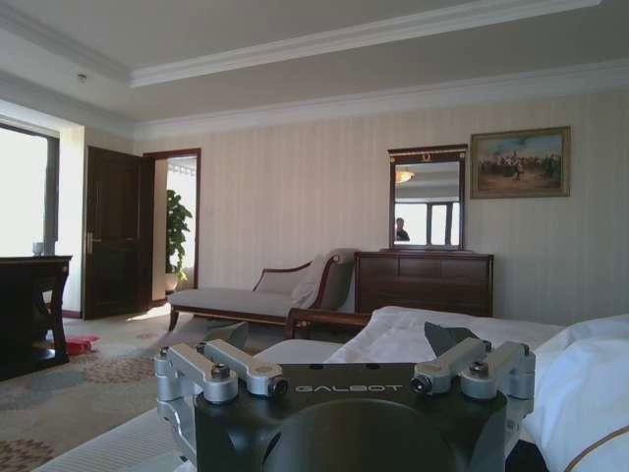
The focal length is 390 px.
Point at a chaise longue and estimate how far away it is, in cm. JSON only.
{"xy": [317, 284], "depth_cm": 336.4}
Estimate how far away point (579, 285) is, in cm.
324.3
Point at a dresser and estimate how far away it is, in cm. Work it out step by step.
Position in the image: (453, 280)
Edge pixels: (355, 282), (492, 283)
Size in the image = sqrt((492 - 355)**2 + (283 - 282)**2) = 137 px
Actual size ~ 112.2 cm
Depth = focal length * actual size / size in the image = 390 * 112.2 / 137 = 319.4 cm
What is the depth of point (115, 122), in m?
4.757
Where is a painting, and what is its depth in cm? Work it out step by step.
Position in the image: (525, 162)
Edge pixels: (520, 131), (521, 197)
Size in the image = sqrt((521 - 520)**2 + (197 - 131)**2) = 66 px
Actual size ~ 58.8 cm
Depth = focal length * actual size / size in the image = 390 * 58.8 / 66 = 347.5 cm
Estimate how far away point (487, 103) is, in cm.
353.4
